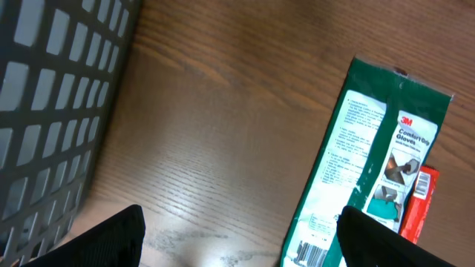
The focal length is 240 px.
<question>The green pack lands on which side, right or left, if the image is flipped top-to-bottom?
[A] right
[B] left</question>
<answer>[A]</answer>
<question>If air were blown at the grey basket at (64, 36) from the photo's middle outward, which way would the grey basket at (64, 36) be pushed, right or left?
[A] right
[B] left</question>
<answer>[B]</answer>
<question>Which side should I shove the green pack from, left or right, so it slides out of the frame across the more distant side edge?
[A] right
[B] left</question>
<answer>[A]</answer>
